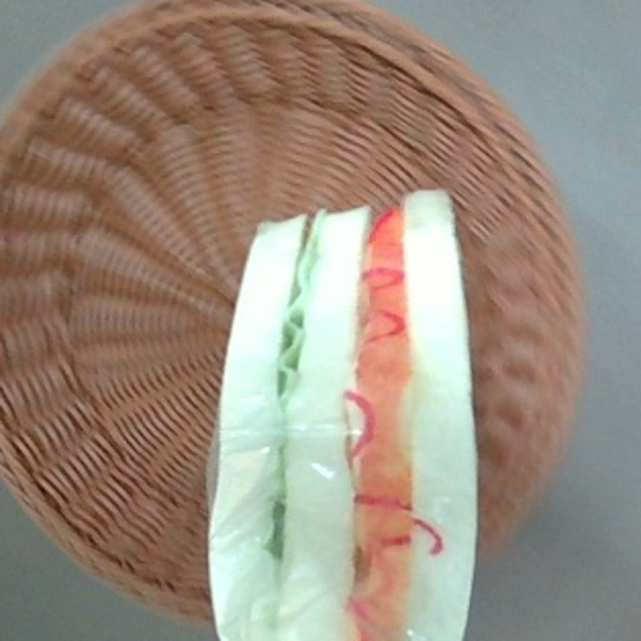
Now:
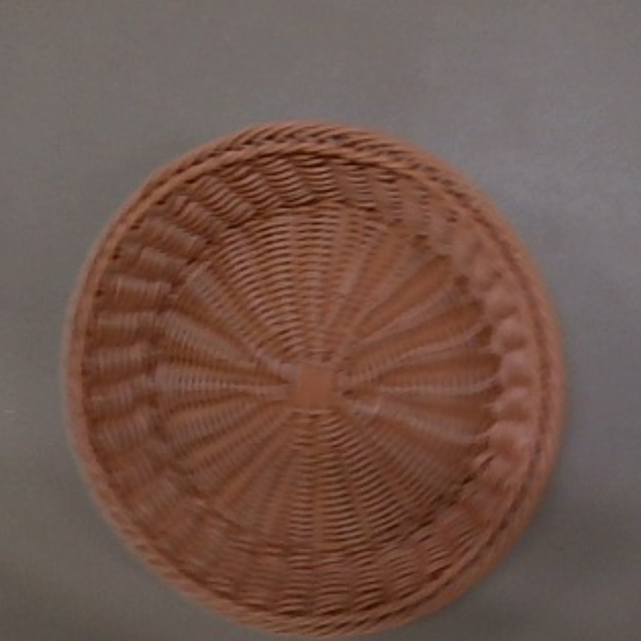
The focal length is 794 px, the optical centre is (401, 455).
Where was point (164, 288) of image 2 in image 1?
[129, 140]
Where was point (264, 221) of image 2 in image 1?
[283, 110]
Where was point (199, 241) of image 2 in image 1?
[195, 102]
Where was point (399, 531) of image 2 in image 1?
hidden
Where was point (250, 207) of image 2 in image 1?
[273, 86]
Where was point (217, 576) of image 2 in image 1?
[77, 506]
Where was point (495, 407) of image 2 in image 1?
hidden
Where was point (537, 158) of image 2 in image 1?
[623, 168]
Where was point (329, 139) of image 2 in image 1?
[401, 45]
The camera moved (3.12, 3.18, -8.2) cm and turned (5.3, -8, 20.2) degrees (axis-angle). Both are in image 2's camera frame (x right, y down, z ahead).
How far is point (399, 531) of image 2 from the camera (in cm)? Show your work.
Match in image 1: hidden, so can't triangulate
Depth ≈ 49.8 cm
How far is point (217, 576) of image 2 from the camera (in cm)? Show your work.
Match in image 1: (77, 506)
Lens distortion: small
Corrected for the turn = (77, 506) rotated by (-5.3, 8, -20.2) degrees = (242, 663)
Shift in y = 663 - 576 = 87 px
Pixels from centre = 663 - 455 = 208 px
Depth = (focal length * move down - pixels from centre * move ahead) / shift = (794 * 3.18 - 208 * (-8.2)) / 87 = (2524.92 - (-1705.6)) / 87 = 4230.52 / 87 = 48.6 cm
